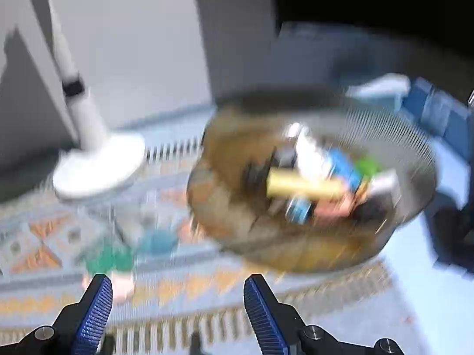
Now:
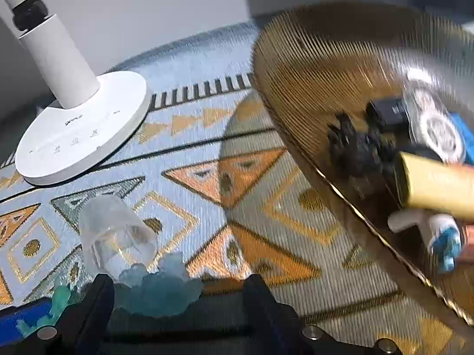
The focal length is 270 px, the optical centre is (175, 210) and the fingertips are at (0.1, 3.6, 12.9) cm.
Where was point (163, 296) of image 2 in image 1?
[161, 242]
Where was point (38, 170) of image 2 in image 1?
[75, 189]
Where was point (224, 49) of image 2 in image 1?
[192, 122]
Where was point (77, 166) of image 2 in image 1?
[102, 188]
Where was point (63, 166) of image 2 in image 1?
[93, 188]
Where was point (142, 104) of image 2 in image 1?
[143, 153]
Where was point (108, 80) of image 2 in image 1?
[116, 135]
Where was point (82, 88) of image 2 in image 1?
[101, 139]
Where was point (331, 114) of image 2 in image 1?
[249, 159]
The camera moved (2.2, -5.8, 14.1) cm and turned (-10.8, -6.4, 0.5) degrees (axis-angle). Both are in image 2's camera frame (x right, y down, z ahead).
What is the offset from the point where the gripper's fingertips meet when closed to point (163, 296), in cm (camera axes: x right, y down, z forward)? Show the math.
Match in image 1: (161, 242)
Lens distortion: small
With the camera's turn undone = (161, 242) rotated by (10.8, 6.4, -0.5) degrees = (191, 191)
Shift in y = 191 - 296 = -105 px
Pixels from centre = 191 - 210 = -19 px
Depth = (focal length * move down - pixels from centre * move ahead) / shift = (270 * (-5.8) - (-19) * 14.1) / (-105) = (-1566 - (-267.9)) / (-105) = -1298.1 / (-105) = 12.4 cm
Right of the camera ~ -0.6 cm
Down from the camera ~ 4.1 cm
Offset = (right, down, depth) - fingertips = (-0.6, 4.1, 12.4) - (0.1, 3.6, 12.9) = (-0.7, 0.5, -0.5) cm
Would closing now pinch that exact spot? yes
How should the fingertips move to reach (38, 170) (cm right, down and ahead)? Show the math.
Match in image 1: (75, 189)
Lens distortion: too large to triangulate
Depth ~ 21.2 cm
Right of the camera ~ -12.0 cm
Down from the camera ~ -3.5 cm
Offset = (right, down, depth) - fingertips = (-12.0, -3.5, 21.2) - (0.1, 3.6, 12.9) = (-12.1, -7.1, 8.3) cm
Would closing now pinch that exact spot? no
